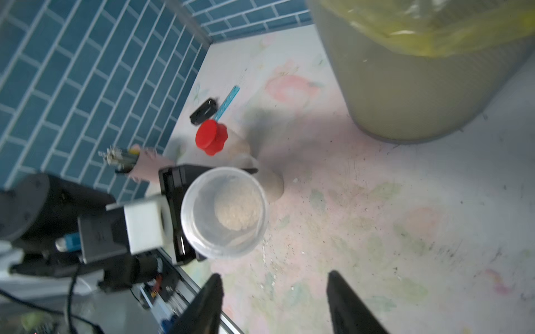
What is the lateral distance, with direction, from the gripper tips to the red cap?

Left 12.6 cm

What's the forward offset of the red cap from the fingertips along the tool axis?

31.5 cm

